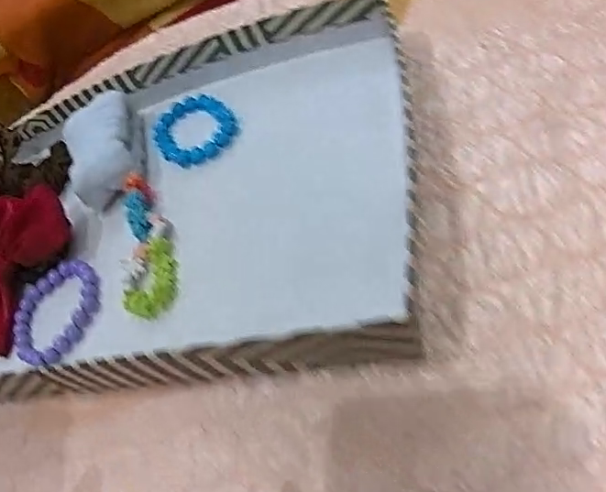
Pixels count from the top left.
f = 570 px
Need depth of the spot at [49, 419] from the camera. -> 27.3 cm
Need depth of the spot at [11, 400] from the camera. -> 29.2 cm
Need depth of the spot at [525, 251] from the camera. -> 22.8 cm
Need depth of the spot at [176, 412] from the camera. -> 24.5 cm
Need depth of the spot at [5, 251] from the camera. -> 32.4 cm
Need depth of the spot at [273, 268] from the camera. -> 27.0 cm
